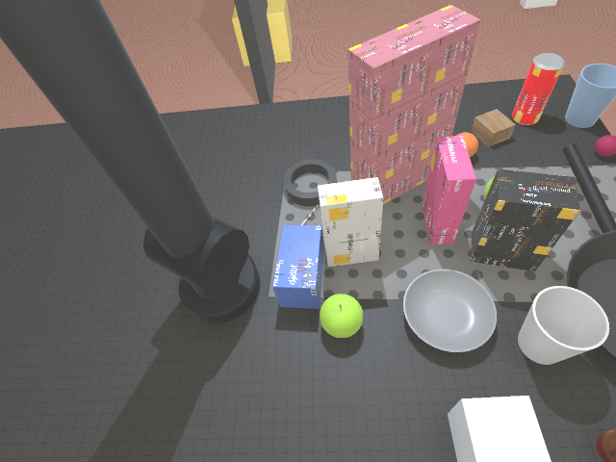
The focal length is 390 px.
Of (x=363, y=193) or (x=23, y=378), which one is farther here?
(x=23, y=378)

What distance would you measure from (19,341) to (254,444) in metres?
0.441

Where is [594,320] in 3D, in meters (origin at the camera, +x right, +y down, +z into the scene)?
(0.361, 0.112, 0.490)

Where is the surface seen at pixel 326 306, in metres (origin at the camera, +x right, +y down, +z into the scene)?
(0.027, 0.110, 0.568)

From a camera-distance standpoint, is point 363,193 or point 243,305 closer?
point 363,193

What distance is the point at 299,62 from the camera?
2.344 m

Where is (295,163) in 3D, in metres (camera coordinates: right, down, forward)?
(-0.028, -0.144, 0.824)

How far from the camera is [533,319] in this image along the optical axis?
48.6cm

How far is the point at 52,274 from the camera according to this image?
722 mm

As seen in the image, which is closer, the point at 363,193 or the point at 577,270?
the point at 363,193

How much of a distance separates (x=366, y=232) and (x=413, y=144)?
178mm

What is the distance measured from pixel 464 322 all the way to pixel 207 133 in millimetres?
682

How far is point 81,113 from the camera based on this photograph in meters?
0.324

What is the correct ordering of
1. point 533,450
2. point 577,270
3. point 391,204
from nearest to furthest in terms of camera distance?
1. point 533,450
2. point 577,270
3. point 391,204

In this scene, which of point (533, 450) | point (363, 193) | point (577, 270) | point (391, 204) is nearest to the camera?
point (533, 450)

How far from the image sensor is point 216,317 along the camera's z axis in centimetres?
60.7

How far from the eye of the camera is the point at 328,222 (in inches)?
22.29

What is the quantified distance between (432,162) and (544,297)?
254 millimetres

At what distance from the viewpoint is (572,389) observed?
20.48 inches

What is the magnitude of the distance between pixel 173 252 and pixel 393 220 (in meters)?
0.391

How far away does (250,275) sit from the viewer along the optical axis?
0.635 metres

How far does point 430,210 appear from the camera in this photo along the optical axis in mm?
656

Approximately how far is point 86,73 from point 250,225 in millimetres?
456
